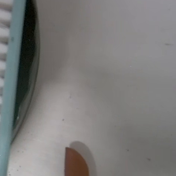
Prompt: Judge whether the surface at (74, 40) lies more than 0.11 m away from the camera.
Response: Yep.

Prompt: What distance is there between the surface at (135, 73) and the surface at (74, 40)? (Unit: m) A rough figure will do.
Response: 0.04

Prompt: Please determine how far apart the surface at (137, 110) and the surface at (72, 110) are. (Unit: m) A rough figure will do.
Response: 0.03

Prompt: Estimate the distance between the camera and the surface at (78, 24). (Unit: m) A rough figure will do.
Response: 0.17

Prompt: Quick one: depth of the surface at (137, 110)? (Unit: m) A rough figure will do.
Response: 0.16

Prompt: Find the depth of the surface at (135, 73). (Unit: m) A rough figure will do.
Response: 0.16

